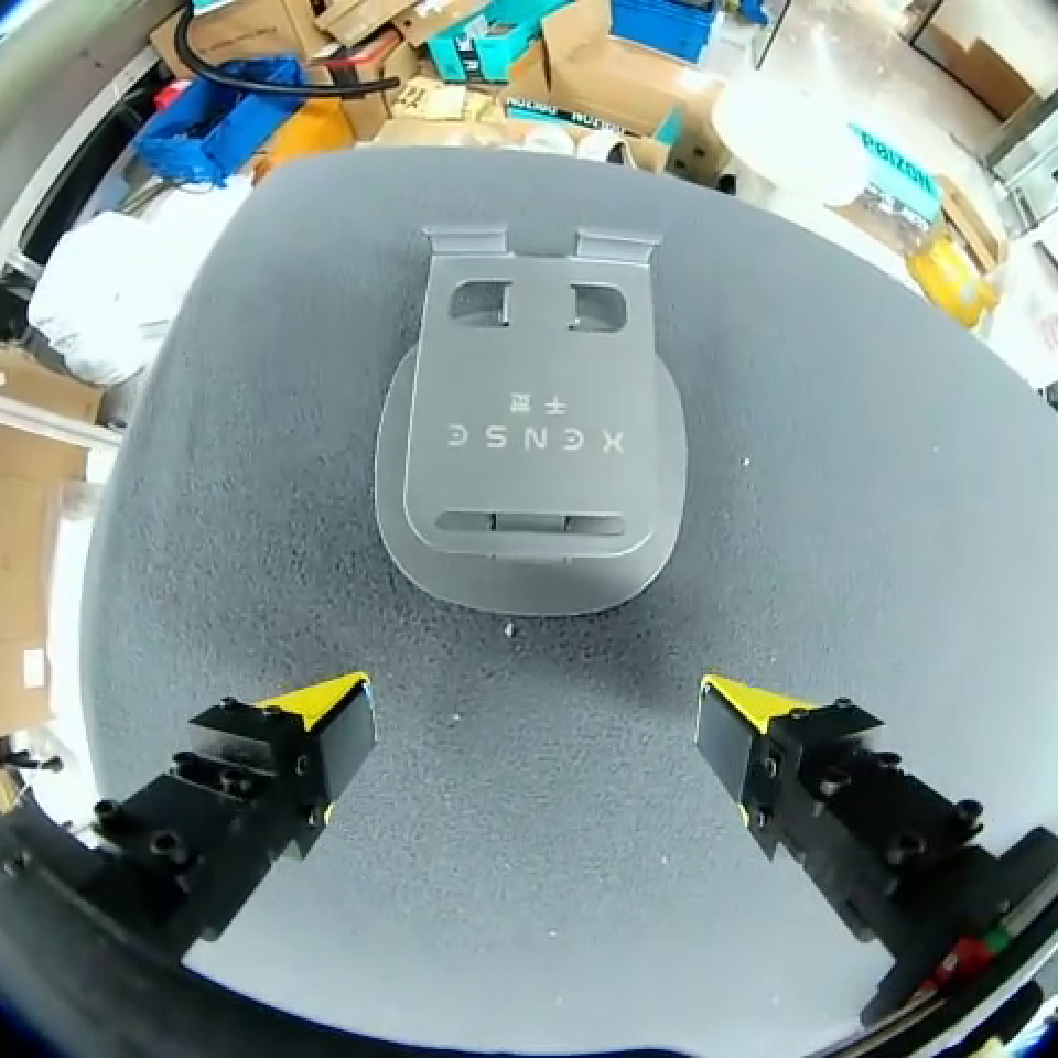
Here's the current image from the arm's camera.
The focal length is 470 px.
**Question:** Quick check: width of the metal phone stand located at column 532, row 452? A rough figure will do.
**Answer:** 8 centimeters

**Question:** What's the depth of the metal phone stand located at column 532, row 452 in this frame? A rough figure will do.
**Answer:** 10 centimeters

